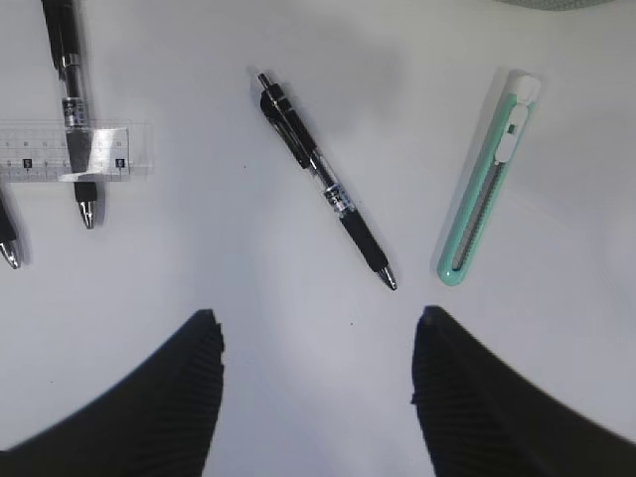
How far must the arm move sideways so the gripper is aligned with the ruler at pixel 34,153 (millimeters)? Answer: left 152
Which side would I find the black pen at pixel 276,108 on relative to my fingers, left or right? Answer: left
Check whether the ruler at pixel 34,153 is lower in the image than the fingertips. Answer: no
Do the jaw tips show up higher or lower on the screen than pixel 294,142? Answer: lower
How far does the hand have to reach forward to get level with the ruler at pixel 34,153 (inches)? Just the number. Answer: 6.6
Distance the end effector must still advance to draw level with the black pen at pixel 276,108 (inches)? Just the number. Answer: 6.9
